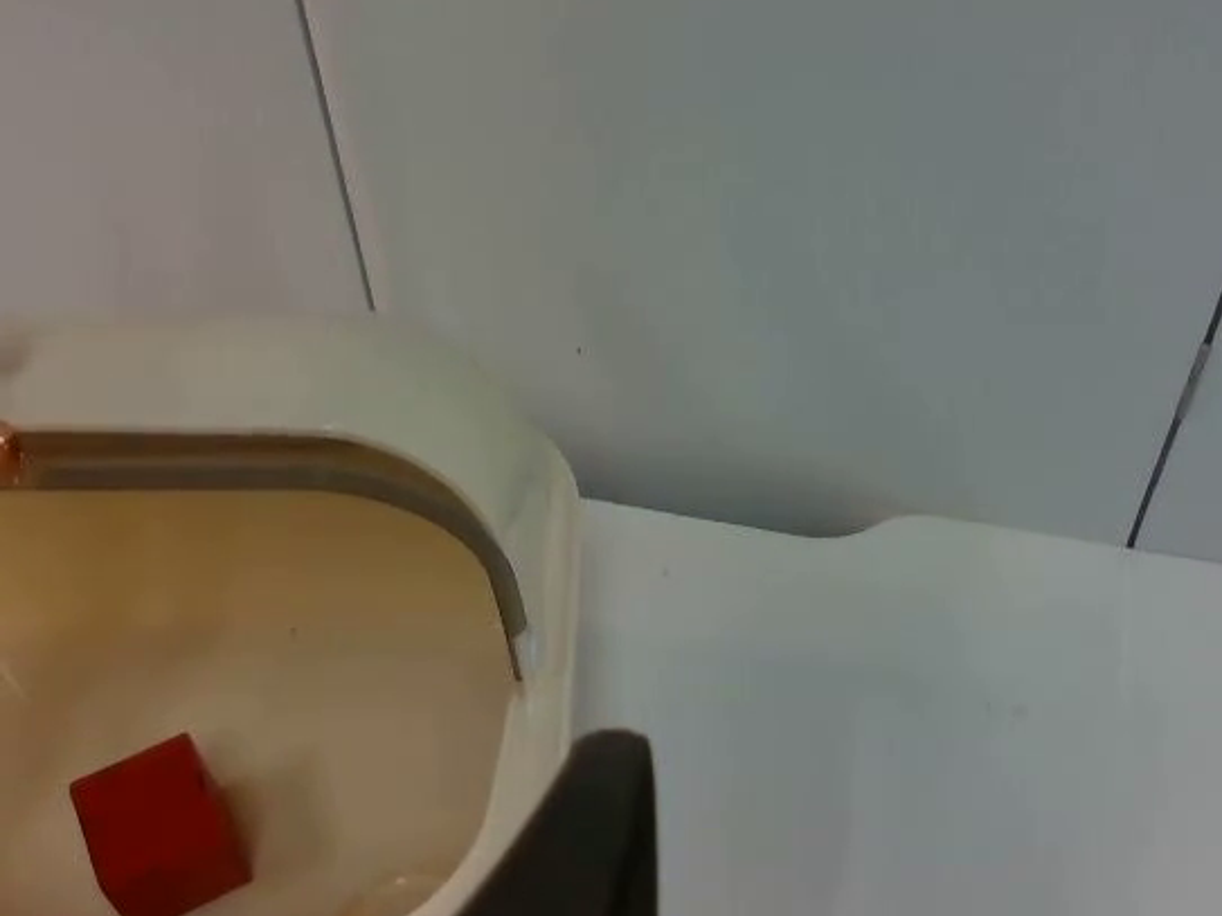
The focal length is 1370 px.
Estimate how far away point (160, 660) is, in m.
0.656
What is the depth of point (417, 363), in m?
0.466
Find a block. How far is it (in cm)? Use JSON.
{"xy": [158, 831], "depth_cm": 54.6}
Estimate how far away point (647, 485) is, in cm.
77.0
